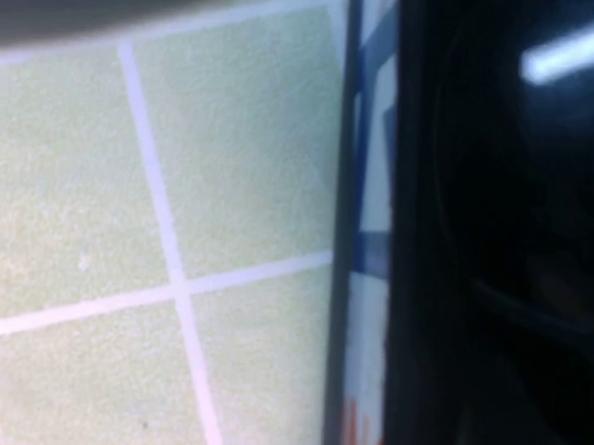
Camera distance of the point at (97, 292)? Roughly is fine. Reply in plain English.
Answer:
Along the camera's viewing axis, the point at (97, 292) is 0.14 metres out.
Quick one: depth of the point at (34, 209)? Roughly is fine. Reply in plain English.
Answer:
From the lens, the point at (34, 209) is about 0.14 metres away.
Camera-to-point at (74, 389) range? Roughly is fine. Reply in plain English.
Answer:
As far as I can tell, the point at (74, 389) is 0.14 metres from the camera.
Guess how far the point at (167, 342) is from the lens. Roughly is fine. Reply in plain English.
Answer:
From where the picture was taken, the point at (167, 342) is about 0.14 metres away.
